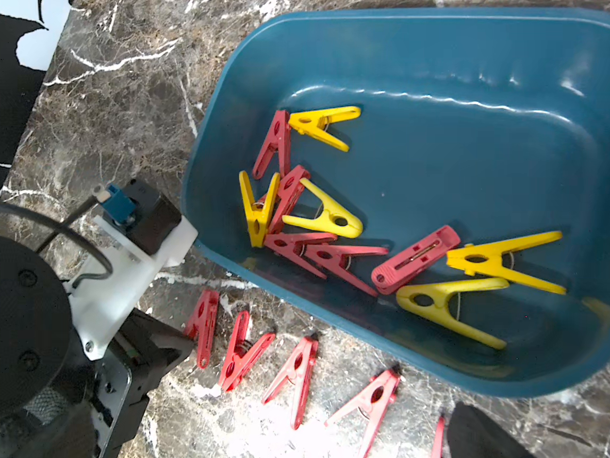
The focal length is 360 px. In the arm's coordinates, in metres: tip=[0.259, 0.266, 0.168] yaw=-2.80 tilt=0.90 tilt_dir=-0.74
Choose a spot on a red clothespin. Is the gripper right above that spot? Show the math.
Red clothespin: pixel (413, 261)
Going straight down, the gripper lands at: (393, 374)
Gap right in the image ≈ 0.019 m
Gap up in the image ≈ 0.060 m
Image right, in the arm's axes = (cos(yaw), sin(yaw)) = (cos(-2.80), sin(-2.80)) = (-0.942, -0.335)
Image up, in the arm's axes = (-sin(yaw), cos(yaw)) = (0.335, -0.942)
Move = gap right × image right + gap up × image up = 0.019 × (-0.942, -0.335) + 0.060 × (0.335, -0.942) = (0.002, -0.063) m
Goal = tip + move = (0.259, 0.266) + (0.002, -0.063) = (0.261, 0.203) m
Distance to move = √(0.002² + (-0.063)²) = 0.063 m
Lined up (within 0.02 m)? 0.063 ≥ 0.02, so no
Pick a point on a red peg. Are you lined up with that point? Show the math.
Red peg: pixel (296, 371)
Going straight down, the gripper lands at: (393, 374)
Gap right in the image ≈ -0.064 m
Gap up in the image ≈ -0.002 m
Image right, in the arm's axes = (cos(yaw), sin(yaw)) = (cos(-2.80), sin(-2.80)) = (-0.942, -0.335)
Image up, in the arm's axes = (-sin(yaw), cos(yaw)) = (0.335, -0.942)
Move = gap right × image right + gap up × image up = -0.064 × (-0.942, -0.335) + (-0.002) × (0.335, -0.942) = (0.060, 0.023) m
Goal = tip + move = (0.259, 0.266) + (0.060, 0.023) = (0.319, 0.289) m
Distance to move = √(0.060² + 0.023²) = 0.064 m
Lined up (within 0.02 m)? 0.064 ≥ 0.02, so no
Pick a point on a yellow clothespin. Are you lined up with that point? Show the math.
Yellow clothespin: pixel (477, 258)
Going straight down, the gripper lands at: (393, 374)
Gap right in the image ≈ 0.052 m
Gap up in the image ≈ 0.061 m
Image right, in the arm's axes = (cos(yaw), sin(yaw)) = (cos(-2.80), sin(-2.80)) = (-0.942, -0.335)
Image up, in the arm's axes = (-sin(yaw), cos(yaw)) = (0.335, -0.942)
Move = gap right × image right + gap up × image up = 0.052 × (-0.942, -0.335) + 0.061 × (0.335, -0.942) = (-0.029, -0.075) m
Goal = tip + move = (0.259, 0.266) + (-0.029, -0.075) = (0.230, 0.191) m
Distance to move = √((-0.029)² + (-0.075)²) = 0.080 m
Lined up (within 0.02 m)? 0.080 ≥ 0.02, so no
